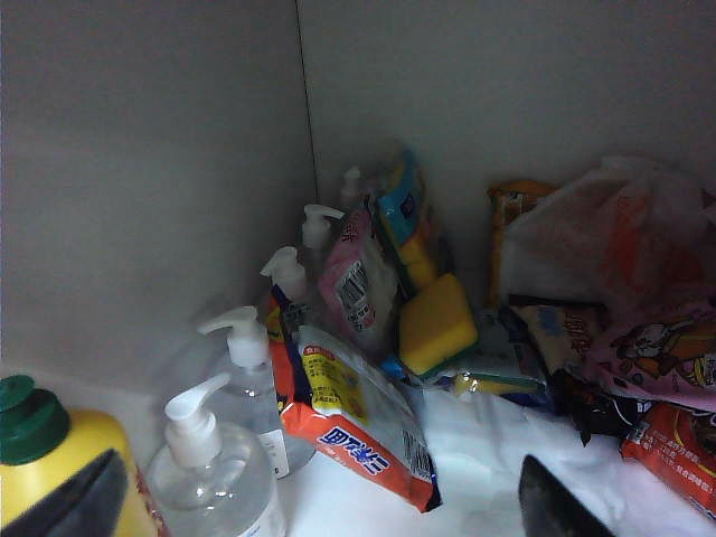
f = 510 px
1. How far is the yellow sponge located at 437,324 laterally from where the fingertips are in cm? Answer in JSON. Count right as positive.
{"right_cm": 7.0}
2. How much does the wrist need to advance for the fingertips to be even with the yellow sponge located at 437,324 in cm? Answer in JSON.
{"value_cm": 31.0}
